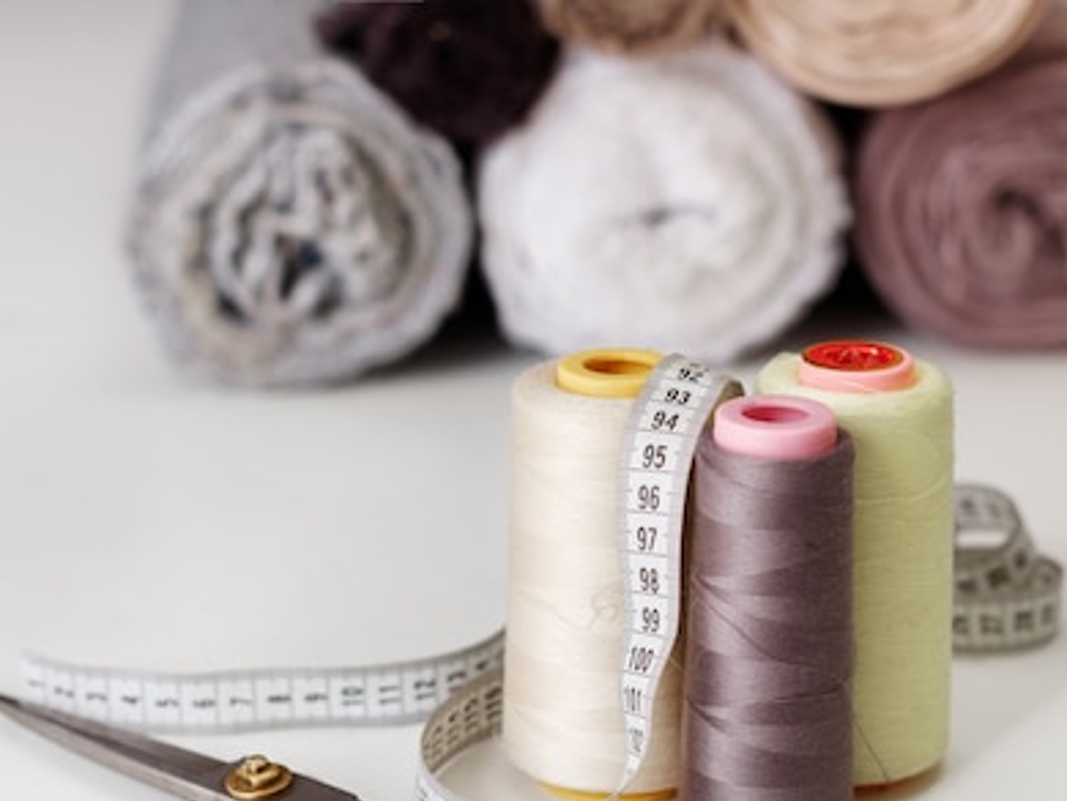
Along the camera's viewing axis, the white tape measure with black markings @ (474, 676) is 101.5 cm out.
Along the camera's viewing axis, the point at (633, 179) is 127.2 cm out.
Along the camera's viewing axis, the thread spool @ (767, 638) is 90.8 cm out.
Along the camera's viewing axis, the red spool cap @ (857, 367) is 95.1 cm out.
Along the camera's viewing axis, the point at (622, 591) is 93.9 cm out.
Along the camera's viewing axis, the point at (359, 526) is 115.6 cm out.
